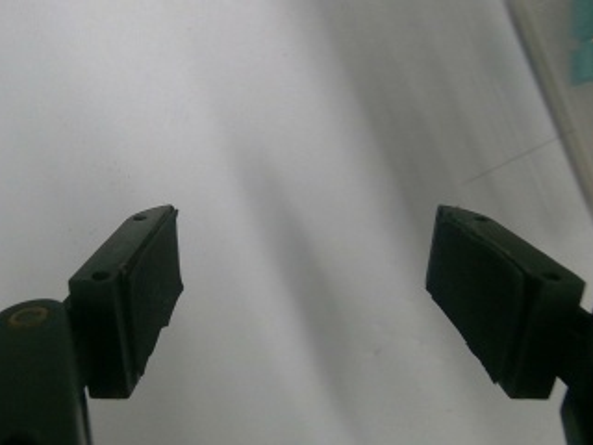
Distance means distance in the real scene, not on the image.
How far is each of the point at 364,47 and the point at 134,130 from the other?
10.2 cm

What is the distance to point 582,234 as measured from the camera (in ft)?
0.581

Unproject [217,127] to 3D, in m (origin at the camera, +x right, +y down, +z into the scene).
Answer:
(-0.033, -0.040, 0.168)

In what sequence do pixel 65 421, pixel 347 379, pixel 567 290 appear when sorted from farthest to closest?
pixel 347 379 → pixel 567 290 → pixel 65 421

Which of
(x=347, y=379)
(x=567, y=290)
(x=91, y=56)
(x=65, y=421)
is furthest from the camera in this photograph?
(x=347, y=379)

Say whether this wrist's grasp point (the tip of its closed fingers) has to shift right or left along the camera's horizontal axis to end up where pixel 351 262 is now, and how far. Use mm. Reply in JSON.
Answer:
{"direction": "right", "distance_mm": 22}

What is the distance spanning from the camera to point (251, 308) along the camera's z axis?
17.7 cm

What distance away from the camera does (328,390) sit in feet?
0.607

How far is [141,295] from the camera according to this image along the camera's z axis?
77 millimetres

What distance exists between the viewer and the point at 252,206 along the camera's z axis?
0.566 feet

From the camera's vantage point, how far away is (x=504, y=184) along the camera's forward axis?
17.4 centimetres

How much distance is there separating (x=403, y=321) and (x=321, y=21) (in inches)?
5.20

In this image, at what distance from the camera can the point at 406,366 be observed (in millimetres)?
183

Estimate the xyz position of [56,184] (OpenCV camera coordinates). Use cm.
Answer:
(-10.4, -1.6, 16.7)

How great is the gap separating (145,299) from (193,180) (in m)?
0.098

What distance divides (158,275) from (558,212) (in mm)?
167

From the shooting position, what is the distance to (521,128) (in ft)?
0.564

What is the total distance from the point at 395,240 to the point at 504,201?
0.158 feet

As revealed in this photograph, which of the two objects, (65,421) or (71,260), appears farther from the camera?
(71,260)

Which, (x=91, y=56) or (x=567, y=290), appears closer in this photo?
(x=567, y=290)

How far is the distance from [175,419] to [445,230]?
152 mm

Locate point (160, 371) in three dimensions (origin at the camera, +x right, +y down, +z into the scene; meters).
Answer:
(-0.062, 0.067, 0.178)

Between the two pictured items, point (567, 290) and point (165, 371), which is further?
point (165, 371)

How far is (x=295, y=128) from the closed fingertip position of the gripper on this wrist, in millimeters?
73

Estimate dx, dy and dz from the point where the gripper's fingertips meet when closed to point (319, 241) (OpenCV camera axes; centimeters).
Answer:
(0.8, 0.2, 6.3)

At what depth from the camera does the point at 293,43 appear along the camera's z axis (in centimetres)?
16.6

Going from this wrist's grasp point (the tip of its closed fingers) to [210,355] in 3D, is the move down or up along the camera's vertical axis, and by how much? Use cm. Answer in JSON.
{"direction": "down", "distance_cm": 5.3}
